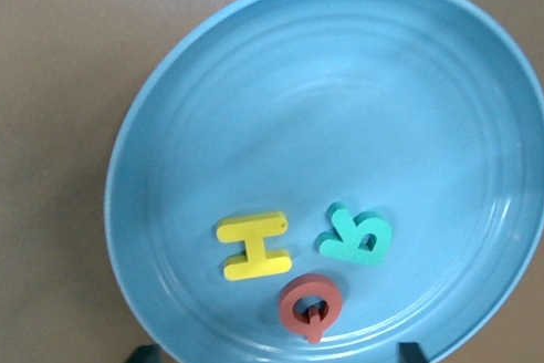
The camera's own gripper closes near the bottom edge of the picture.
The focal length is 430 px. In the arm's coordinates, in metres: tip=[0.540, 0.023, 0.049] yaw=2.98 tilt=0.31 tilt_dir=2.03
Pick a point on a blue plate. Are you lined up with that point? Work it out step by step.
Blue plate: pixel (428, 94)
Going straight down, the gripper lands at: (266, 282)
Error right in the picture ≈ 0.076 m
Error up in the picture ≈ 0.087 m
Picture right, in the arm's axes = (cos(yaw), sin(yaw)) = (cos(2.98), sin(2.98)) = (-0.987, 0.161)
Picture up, in the arm's axes = (-sin(yaw), cos(yaw)) = (-0.161, -0.987)
Move = error right × picture right + error up × picture up = 0.076 × (-0.987, 0.161) + 0.087 × (-0.161, -0.987) = (-0.089, -0.074) m
Goal = tip + move = (0.540, 0.023) + (-0.089, -0.074) = (0.451, -0.051) m
Length of the move = √((-0.089)² + (-0.074)²) = 0.116 m
Lined up (within 0.02 m)? 0.116 ≥ 0.02, so no
